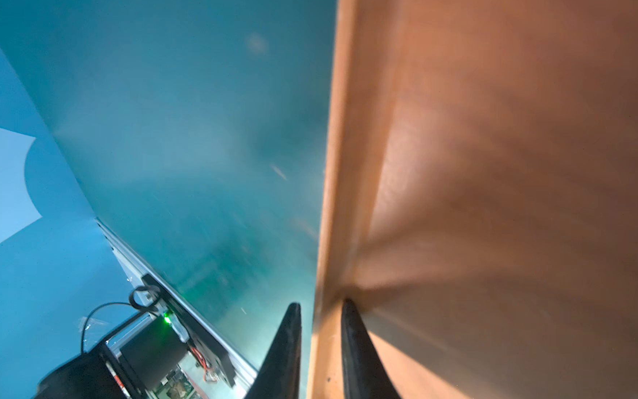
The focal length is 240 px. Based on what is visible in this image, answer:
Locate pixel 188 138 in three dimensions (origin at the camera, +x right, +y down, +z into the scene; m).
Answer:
(-0.057, -0.025, 0.105)

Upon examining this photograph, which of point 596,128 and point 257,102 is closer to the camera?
point 596,128

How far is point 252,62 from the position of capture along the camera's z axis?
0.07 metres

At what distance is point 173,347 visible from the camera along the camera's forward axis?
0.31 m

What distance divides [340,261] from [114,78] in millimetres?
148

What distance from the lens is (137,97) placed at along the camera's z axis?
0.12m

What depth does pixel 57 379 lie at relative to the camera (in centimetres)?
24.4

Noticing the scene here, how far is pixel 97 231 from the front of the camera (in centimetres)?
49.4

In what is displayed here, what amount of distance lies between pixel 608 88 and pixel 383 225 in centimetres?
4.7

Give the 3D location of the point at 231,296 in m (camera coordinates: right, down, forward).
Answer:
(-0.063, 0.065, 0.185)

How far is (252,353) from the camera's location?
0.731ft

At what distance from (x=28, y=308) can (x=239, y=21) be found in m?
0.68

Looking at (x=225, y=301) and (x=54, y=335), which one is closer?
(x=225, y=301)

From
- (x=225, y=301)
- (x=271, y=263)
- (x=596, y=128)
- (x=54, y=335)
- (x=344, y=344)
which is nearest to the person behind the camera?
(x=596, y=128)

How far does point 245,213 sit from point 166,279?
0.27 meters

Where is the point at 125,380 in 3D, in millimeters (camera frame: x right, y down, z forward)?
(-201, 174, 273)

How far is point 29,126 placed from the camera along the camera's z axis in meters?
0.36

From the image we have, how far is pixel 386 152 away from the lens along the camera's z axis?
0.06 metres

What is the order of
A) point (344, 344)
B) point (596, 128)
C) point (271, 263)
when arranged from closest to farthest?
point (596, 128), point (344, 344), point (271, 263)

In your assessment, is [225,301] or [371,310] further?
[225,301]

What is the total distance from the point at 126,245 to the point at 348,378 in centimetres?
43.8

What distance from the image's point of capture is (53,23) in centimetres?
14.6

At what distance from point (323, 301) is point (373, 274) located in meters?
0.03
